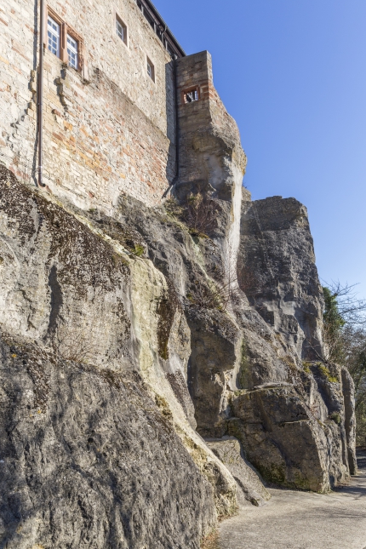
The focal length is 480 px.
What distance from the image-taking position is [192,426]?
948 cm

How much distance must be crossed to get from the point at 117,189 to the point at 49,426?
9.17 meters

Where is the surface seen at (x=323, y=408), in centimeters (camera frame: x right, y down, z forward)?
(469, 450, 1607)

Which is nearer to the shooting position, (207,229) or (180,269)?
(180,269)

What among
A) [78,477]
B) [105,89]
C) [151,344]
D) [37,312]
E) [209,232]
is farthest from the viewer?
[209,232]

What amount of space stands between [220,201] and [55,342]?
1145 centimetres

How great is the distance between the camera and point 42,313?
667 centimetres

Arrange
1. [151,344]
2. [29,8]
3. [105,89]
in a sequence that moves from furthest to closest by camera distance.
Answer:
1. [105,89]
2. [29,8]
3. [151,344]

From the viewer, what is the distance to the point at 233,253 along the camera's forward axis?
1841cm

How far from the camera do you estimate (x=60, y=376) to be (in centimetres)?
578

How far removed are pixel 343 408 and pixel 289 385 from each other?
5.22 metres

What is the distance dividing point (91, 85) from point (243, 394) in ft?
29.5

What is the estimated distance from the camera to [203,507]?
688 centimetres

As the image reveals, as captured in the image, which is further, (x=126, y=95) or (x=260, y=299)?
(x=260, y=299)

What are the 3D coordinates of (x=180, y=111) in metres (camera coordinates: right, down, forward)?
(-0.12, -6.29, 18.91)

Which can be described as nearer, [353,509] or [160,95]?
[353,509]

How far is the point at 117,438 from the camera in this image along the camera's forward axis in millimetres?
5757

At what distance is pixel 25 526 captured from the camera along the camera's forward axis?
13.6ft

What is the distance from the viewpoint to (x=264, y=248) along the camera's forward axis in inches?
781

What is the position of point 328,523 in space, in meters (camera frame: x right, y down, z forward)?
(2.46, 4.22, 8.06)

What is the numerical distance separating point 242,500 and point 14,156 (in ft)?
26.8

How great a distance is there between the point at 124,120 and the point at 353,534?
1178 cm

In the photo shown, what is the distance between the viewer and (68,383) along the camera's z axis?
5.79 meters
